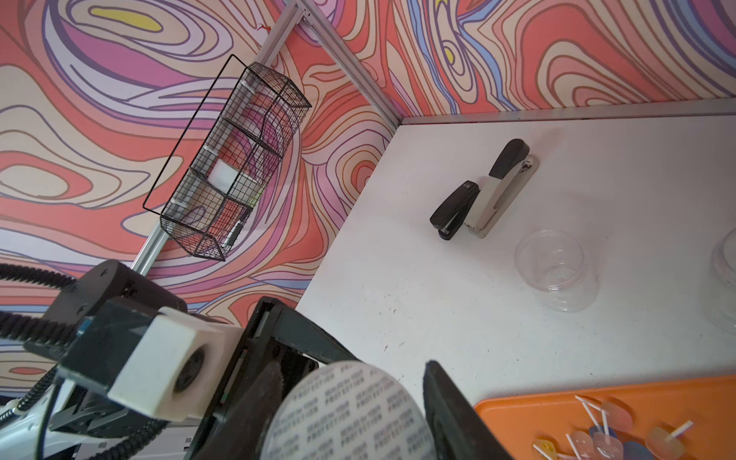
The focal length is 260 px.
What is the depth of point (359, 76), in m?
0.705
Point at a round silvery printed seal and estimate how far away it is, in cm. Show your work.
Location: (350, 414)
Opposite edges: (277, 410), (420, 410)
Size in the image = 420 − 277 = 143 px
Real size ≈ 5.0 cm
Distance = focal length × real size ÷ size in the image = 260 × 5.0 ÷ 143 = 9.1 cm
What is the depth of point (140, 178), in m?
0.540
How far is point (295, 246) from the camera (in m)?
0.767
